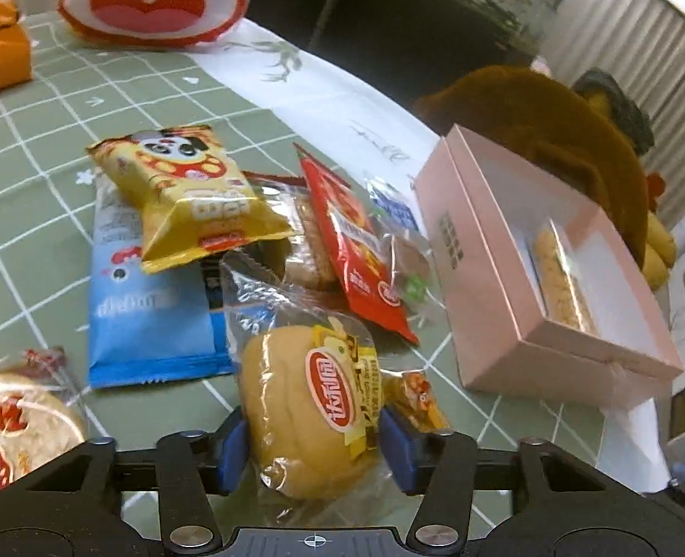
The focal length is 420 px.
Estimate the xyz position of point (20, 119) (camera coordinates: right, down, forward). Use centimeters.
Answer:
(-23.8, -12.8, 23.0)

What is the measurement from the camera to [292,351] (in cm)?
13.4

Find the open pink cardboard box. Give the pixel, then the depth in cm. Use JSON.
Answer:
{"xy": [496, 286], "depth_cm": 22.1}

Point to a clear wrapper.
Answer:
(560, 280)

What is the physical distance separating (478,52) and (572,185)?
4.502 ft

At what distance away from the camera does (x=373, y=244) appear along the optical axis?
0.26 m

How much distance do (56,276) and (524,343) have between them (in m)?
0.23

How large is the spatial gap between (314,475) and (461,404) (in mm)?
126

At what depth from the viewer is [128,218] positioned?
19.4cm

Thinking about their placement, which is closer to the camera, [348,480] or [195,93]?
[348,480]

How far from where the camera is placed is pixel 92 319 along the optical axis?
16.0 cm

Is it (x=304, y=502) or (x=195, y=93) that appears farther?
(x=195, y=93)

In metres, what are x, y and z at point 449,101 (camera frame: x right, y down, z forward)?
(0.197, -0.323, 0.700)

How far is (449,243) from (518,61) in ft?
6.32

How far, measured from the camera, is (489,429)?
0.21 m

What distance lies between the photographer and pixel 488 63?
1.65 metres

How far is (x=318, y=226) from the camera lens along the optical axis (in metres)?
0.23

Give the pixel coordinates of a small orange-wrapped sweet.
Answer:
[420,398]

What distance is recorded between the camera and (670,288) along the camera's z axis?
114.34 inches

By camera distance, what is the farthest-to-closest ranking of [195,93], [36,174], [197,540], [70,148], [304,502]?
[195,93] → [70,148] → [36,174] → [304,502] → [197,540]
